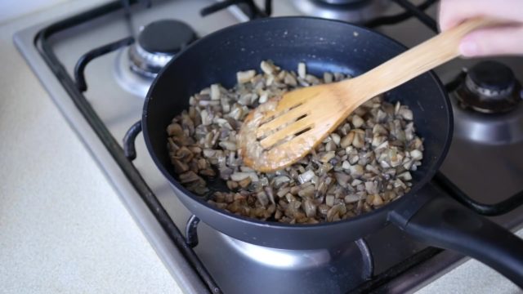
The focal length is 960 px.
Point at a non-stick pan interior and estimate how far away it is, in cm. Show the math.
Pixel: (288, 54)
Opposite edges: (166, 69), (438, 83)
Span in pixels = √((438 - 166)² + (83 - 69)²) = 272 px
True span ≈ 24.4 cm
Distance = focal length × true span / span in pixels = 960 × 24.4 / 272 = 86.1 cm
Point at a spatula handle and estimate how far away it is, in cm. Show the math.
Pixel: (421, 58)
Opposite edges: (365, 89), (491, 19)
Span in pixels = √((491 - 365)² + (89 - 19)²) = 144 px
True span ≈ 11.2 cm
Distance = focal length × true span / span in pixels = 960 × 11.2 / 144 = 74.7 cm
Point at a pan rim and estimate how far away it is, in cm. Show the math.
Pixel: (283, 224)
Opposite edges: (144, 131), (450, 141)
Span in pixels = √((450 - 144)² + (141 - 131)²) = 306 px
True span ≈ 22.2 cm
Distance = focal length × true span / span in pixels = 960 × 22.2 / 306 = 69.6 cm
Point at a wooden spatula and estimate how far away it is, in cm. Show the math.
Pixel: (334, 101)
Opposite edges: (241, 153), (493, 20)
Span in pixels = √((493 - 241)² + (153 - 20)²) = 285 px
True span ≈ 23.8 cm
Distance = focal length × true span / span in pixels = 960 × 23.8 / 285 = 80.2 cm
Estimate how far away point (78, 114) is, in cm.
85.7
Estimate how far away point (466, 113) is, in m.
0.84
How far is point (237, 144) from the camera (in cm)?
82.6
